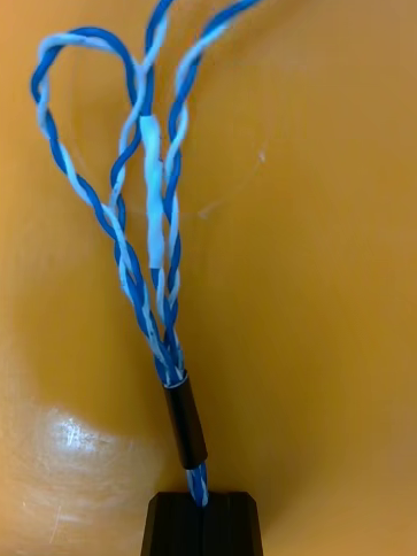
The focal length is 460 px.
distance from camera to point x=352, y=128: 78 millimetres
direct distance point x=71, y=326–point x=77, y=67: 48 millimetres
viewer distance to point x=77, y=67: 77 millimetres
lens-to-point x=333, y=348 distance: 91 millimetres
